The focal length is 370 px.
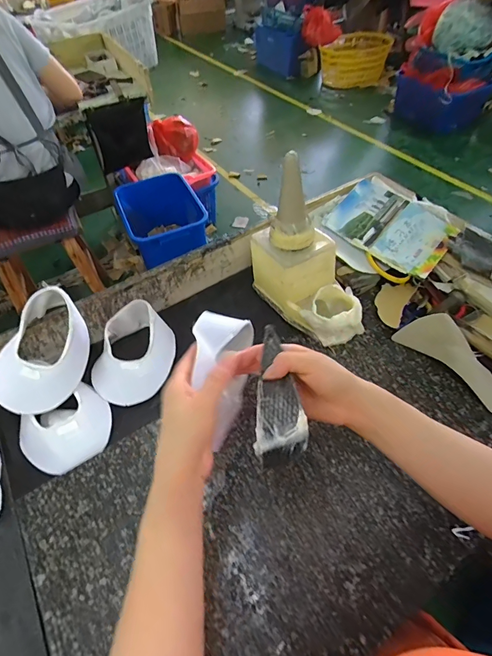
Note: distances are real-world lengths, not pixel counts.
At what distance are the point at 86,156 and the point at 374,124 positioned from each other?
1.971 m

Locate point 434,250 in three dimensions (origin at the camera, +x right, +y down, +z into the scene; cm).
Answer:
(32.7, -13.5, 65.4)

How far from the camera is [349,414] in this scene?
0.380 metres

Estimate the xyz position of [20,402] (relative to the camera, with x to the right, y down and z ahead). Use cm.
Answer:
(-31.5, 10.4, 51.6)

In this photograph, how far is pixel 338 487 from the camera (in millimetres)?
476

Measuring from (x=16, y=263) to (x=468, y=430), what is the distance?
5.288ft

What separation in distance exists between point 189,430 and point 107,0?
7.886ft

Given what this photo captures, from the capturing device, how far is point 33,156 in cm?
105.1

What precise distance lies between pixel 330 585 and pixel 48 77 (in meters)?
1.391

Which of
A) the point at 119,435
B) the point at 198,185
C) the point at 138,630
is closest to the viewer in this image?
the point at 138,630

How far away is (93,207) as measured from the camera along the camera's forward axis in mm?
1925

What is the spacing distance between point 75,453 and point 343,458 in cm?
36.6

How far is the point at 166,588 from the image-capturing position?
0.296 metres

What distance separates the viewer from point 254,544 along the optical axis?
444 mm

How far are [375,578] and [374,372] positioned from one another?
259 millimetres

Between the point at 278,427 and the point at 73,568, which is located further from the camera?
the point at 73,568

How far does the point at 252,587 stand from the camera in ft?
1.372

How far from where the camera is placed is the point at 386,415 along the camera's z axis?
1.243 feet

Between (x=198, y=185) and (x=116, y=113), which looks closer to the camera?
(x=116, y=113)

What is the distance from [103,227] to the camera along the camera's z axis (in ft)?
6.440

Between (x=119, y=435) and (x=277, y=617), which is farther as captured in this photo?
(x=119, y=435)

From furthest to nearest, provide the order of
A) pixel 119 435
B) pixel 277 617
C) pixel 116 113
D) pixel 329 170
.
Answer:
1. pixel 329 170
2. pixel 116 113
3. pixel 119 435
4. pixel 277 617

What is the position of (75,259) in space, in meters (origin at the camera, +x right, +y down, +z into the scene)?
(-0.613, -0.247, 1.315)
